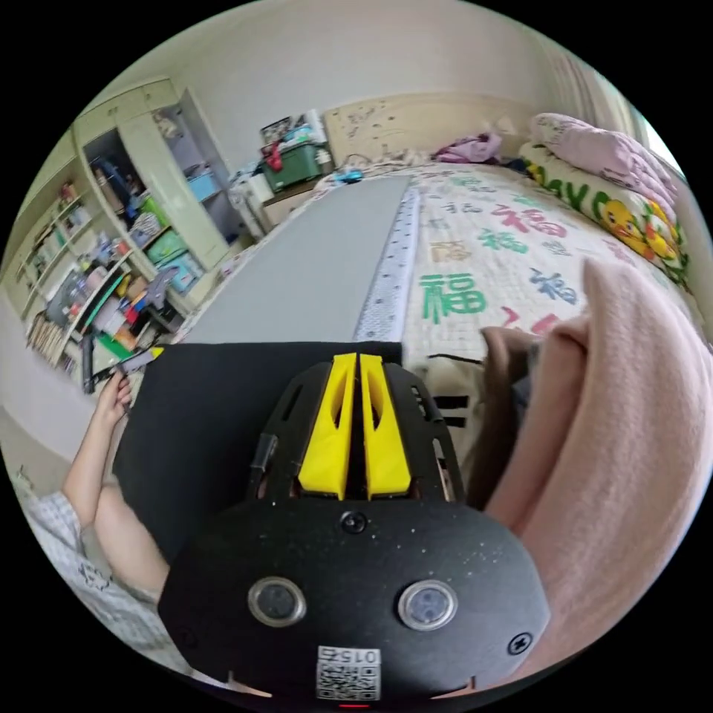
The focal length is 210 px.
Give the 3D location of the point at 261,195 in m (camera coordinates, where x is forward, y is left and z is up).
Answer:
(1.983, 1.185, 2.098)

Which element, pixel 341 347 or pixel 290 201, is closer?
pixel 341 347

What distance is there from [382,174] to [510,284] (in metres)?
1.844

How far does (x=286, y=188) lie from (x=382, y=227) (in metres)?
2.403

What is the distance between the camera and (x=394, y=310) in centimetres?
41.5

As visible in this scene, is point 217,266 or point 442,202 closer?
point 442,202

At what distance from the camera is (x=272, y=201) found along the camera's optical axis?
6.254ft

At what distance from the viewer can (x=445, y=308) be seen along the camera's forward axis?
15.57 inches

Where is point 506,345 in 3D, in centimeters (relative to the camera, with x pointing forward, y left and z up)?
(21.3, -18.4, 1.9)

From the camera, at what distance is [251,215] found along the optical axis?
7.087ft

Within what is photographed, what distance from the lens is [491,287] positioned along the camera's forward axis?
15.47 inches

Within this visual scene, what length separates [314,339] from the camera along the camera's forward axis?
1.387ft

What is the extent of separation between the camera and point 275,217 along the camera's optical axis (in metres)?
2.066

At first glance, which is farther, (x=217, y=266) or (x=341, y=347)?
(x=217, y=266)

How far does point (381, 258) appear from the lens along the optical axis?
0.542 m

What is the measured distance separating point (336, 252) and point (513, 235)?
598mm

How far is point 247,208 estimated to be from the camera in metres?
2.061

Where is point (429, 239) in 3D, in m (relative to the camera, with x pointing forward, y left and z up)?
(0.563, -0.233, 0.382)

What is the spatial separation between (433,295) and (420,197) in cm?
82.9

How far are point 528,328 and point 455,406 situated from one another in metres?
0.233

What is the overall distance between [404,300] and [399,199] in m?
0.810

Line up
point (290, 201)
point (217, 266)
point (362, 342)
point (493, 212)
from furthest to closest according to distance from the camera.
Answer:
point (217, 266) → point (290, 201) → point (493, 212) → point (362, 342)

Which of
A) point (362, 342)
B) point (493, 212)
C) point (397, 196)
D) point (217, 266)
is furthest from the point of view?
point (217, 266)
